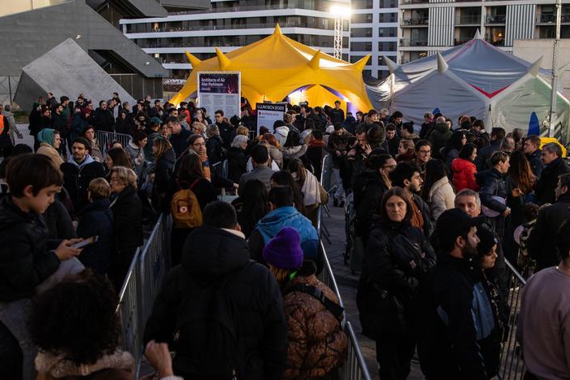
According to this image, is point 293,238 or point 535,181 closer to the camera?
point 293,238

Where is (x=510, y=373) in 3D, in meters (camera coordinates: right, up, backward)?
(2.04, -1.67, -5.63)

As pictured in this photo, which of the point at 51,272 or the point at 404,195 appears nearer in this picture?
the point at 51,272

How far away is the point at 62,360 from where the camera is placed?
95.8 inches

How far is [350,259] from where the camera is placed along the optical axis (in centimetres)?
890

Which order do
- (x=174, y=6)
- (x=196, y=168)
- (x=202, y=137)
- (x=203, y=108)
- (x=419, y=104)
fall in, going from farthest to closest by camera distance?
(x=174, y=6) → (x=419, y=104) → (x=203, y=108) → (x=202, y=137) → (x=196, y=168)

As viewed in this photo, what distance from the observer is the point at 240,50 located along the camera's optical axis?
92.9ft

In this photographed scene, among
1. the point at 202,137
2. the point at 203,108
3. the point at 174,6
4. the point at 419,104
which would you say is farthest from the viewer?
the point at 174,6

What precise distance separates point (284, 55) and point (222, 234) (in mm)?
23195

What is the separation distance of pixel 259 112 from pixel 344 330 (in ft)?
41.7

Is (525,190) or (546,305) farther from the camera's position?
(525,190)

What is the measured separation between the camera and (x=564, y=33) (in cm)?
6373

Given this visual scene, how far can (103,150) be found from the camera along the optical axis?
728 inches

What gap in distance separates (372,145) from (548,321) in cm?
657

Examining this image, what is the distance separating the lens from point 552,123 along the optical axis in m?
22.1

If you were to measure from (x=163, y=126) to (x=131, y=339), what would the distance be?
27.0 feet

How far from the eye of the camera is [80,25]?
37.9 metres

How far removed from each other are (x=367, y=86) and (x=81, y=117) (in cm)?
1351

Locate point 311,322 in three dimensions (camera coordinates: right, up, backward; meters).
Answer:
(0.16, -0.77, -3.71)

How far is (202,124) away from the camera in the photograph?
41.8ft

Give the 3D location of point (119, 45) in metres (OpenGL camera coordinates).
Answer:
(-9.80, 8.61, -39.68)

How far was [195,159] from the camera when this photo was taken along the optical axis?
6.92 metres

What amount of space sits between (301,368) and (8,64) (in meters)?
35.9
